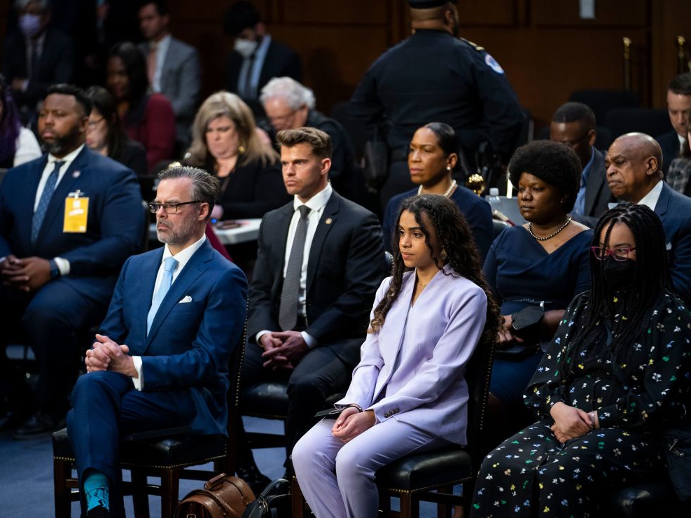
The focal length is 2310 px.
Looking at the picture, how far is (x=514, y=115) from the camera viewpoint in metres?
11.4

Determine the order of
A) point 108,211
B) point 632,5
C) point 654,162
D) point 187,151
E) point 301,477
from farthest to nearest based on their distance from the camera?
point 632,5 → point 187,151 → point 108,211 → point 654,162 → point 301,477

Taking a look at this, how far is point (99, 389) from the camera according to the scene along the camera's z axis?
24.1ft

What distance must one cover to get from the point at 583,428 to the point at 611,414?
0.10 metres

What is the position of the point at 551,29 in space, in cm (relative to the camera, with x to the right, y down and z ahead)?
(156, -174, 1748)

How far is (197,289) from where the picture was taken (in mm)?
7799

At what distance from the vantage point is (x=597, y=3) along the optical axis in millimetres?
17131

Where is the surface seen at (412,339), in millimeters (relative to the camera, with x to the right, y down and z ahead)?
(208, 250, 7210)

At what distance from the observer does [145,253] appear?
8191 mm

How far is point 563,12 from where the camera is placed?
17.4 meters

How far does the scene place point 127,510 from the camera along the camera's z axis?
8723mm

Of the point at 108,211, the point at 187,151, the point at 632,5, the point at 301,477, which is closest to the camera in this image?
the point at 301,477

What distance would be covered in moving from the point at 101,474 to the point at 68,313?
3332mm

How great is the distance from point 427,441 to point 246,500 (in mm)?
715

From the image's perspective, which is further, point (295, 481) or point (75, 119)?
point (75, 119)

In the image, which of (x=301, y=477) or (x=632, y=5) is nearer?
(x=301, y=477)

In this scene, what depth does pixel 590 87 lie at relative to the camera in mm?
17319

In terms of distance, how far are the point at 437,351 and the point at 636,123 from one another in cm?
750

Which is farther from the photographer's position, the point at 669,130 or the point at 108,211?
the point at 669,130

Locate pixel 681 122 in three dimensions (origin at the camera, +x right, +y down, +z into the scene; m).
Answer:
(1.75, -0.71, 12.02)

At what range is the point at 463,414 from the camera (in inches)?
278

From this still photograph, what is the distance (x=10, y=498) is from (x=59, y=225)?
213 centimetres

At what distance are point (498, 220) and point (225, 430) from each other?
2.41 meters
